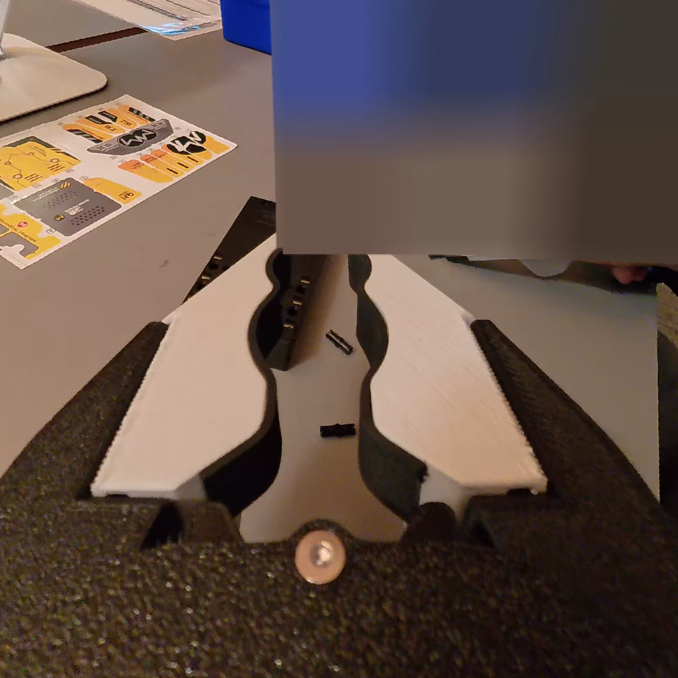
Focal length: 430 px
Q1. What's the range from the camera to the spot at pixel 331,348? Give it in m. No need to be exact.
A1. 0.24 m.

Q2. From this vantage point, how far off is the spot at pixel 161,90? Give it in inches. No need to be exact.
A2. 15 in.

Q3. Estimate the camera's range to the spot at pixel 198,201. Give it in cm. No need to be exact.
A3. 29 cm.

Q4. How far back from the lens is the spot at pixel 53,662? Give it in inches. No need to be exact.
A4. 2 in.

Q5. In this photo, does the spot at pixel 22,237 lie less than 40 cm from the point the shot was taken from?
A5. Yes.

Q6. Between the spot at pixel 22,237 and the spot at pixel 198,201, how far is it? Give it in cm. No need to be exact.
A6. 11 cm.

